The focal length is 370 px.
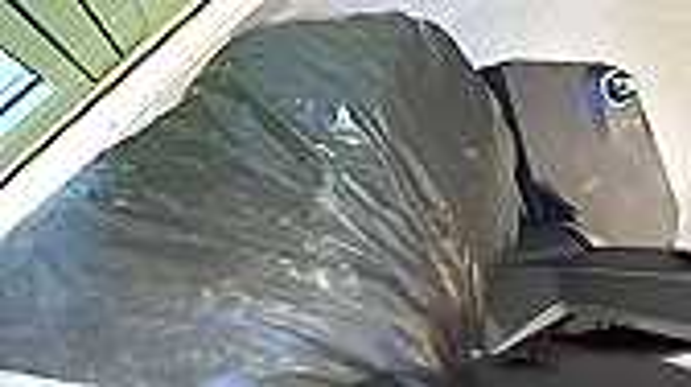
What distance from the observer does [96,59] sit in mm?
670

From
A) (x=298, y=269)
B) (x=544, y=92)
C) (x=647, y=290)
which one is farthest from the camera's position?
(x=544, y=92)

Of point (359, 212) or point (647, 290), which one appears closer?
point (359, 212)

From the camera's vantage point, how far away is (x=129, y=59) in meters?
0.70

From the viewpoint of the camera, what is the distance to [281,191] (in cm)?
15.0

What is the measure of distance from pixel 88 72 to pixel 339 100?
0.71 m

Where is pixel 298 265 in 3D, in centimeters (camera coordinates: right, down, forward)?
(-1.7, 2.6, 13.5)

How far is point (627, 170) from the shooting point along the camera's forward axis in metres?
0.54

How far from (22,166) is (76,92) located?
0.16 metres

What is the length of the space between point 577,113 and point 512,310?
0.36 metres

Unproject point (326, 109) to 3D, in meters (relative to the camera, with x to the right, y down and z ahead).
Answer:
(-0.008, -0.038, 0.166)

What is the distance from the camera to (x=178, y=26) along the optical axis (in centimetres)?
71.8

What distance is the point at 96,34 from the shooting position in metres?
0.64

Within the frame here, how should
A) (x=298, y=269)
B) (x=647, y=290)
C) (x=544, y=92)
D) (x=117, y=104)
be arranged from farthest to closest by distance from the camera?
(x=117, y=104) > (x=544, y=92) > (x=647, y=290) > (x=298, y=269)

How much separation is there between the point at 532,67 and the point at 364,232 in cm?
52.2

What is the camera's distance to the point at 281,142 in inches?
6.36

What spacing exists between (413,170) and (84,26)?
698mm

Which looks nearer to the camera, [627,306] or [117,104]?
[627,306]

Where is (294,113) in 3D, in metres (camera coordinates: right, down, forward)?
(-0.023, -0.036, 0.168)

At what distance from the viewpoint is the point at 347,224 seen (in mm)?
142

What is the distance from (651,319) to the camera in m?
0.25

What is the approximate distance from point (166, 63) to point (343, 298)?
73.8 centimetres

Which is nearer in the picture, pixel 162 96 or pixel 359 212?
pixel 359 212
